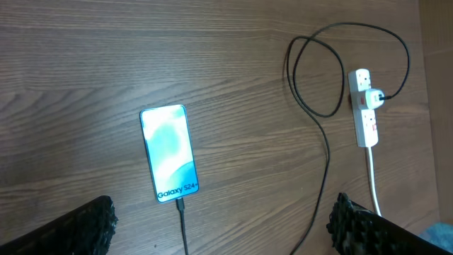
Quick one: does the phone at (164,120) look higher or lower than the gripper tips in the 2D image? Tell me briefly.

In the 2D image, the phone at (164,120) appears higher than the gripper tips.

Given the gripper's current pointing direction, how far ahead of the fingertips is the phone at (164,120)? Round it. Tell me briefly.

The phone: 28 centimetres.

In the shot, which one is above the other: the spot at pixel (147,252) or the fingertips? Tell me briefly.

In the shot, the fingertips are above the spot at pixel (147,252).

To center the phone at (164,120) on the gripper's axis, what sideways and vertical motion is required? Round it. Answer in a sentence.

The gripper should go 11 centimetres left and 9 centimetres down.

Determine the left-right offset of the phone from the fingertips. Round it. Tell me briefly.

Probably 11 centimetres left.

